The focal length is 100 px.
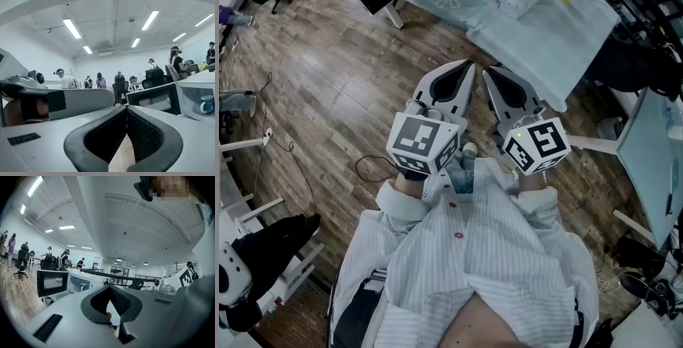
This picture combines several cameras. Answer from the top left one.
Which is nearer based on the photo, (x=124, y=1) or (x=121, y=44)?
(x=124, y=1)

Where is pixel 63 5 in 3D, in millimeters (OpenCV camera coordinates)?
(-1388, -2120, 2102)

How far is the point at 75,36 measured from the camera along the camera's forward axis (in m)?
3.084

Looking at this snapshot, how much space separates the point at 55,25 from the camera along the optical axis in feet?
9.535

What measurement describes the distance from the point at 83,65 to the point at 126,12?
3704mm

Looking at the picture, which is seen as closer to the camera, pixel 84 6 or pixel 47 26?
pixel 84 6

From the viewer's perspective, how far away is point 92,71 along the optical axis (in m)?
5.436

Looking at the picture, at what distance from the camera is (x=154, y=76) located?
1.485 metres

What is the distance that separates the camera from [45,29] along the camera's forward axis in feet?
9.977

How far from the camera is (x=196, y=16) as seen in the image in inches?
96.05

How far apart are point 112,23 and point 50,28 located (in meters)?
2.429

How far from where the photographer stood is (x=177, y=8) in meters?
2.245

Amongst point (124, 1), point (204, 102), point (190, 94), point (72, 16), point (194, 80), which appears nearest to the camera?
point (204, 102)

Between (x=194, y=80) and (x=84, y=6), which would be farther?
(x=84, y=6)

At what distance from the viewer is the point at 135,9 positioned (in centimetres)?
255.1

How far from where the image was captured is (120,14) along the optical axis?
281.6 centimetres

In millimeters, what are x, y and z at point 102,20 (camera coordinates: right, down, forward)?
(-291, -2354, 3046)

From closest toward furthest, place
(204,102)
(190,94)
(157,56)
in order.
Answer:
(204,102)
(190,94)
(157,56)

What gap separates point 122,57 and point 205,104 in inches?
199.28

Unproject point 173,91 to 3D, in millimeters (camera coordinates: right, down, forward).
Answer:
(440, 63, 576)

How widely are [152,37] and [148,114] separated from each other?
5.539 metres

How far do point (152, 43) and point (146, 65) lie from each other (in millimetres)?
1303

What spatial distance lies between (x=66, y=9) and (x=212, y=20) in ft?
20.395
